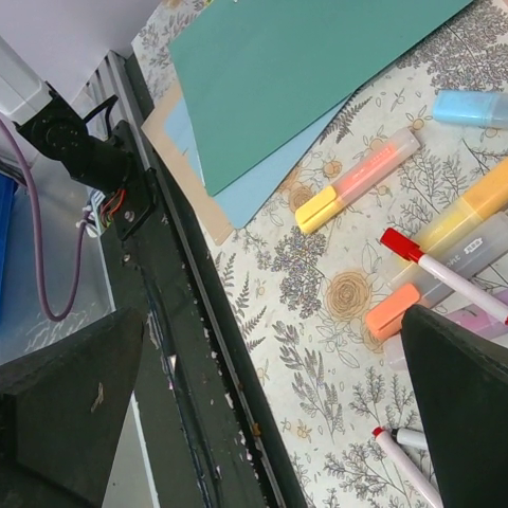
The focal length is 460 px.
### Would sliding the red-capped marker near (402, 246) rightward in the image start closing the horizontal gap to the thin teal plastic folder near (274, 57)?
no

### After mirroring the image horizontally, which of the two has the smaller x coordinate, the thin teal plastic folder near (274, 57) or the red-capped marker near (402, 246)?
the red-capped marker

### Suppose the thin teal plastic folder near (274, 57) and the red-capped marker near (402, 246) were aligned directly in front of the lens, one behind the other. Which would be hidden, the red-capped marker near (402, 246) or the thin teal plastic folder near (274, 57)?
the thin teal plastic folder

